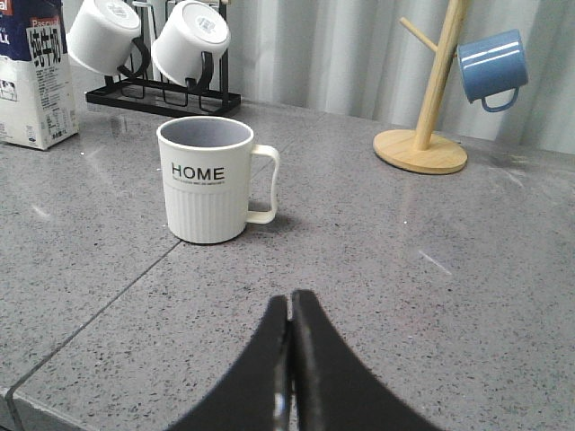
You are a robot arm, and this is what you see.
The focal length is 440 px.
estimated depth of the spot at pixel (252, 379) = 7.5 cm
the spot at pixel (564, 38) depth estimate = 66.1 cm
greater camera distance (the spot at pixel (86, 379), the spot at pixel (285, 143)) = the spot at pixel (285, 143)
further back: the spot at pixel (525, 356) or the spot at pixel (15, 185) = the spot at pixel (15, 185)
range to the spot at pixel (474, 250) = 42.7 cm
